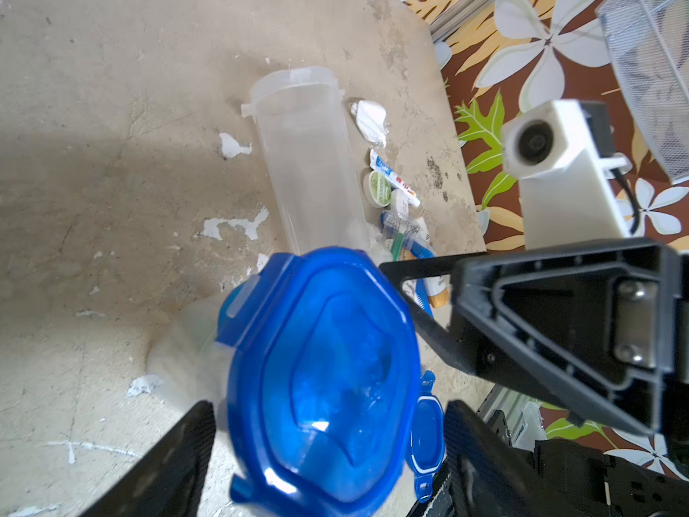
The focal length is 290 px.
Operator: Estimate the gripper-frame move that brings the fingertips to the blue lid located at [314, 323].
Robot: Left by 0.7 cm, up by 2.4 cm and forward by 1.5 cm
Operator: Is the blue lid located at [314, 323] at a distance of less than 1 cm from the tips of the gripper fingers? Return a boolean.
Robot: False
